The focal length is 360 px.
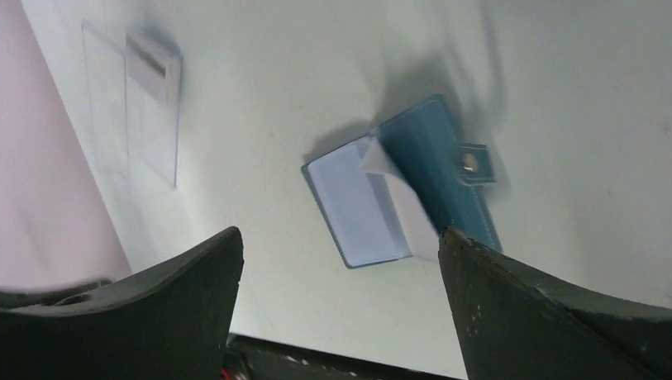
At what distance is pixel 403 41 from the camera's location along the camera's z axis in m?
0.237

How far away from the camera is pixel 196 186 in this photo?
18.23 inches

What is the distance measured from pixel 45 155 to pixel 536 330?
2.875 ft

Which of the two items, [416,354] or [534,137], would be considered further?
[416,354]

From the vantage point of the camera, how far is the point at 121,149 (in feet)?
1.901

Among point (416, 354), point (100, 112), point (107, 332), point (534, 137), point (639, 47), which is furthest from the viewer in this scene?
point (100, 112)

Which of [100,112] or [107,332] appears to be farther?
[100,112]

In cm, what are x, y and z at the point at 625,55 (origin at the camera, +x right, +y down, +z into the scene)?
(14.1, -6.5, 16.9)

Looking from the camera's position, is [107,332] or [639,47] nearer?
[107,332]

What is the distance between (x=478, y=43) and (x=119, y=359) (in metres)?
0.224

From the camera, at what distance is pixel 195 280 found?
0.101 meters

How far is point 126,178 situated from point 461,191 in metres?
0.577

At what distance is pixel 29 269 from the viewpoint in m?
0.659

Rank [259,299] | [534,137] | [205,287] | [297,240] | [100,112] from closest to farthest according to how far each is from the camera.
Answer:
1. [205,287]
2. [534,137]
3. [297,240]
4. [259,299]
5. [100,112]

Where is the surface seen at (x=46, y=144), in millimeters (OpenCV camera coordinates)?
(-567, -88, 701)

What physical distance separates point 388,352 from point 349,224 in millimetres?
136

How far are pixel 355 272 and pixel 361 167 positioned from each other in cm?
11.9

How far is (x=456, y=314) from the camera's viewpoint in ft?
0.415

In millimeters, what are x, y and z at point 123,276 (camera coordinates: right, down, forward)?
(-458, 186, 767)

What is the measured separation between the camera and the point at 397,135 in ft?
0.778

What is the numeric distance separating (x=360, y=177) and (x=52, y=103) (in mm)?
751

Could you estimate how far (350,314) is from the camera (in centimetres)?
35.1

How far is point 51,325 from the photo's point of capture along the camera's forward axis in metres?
0.052
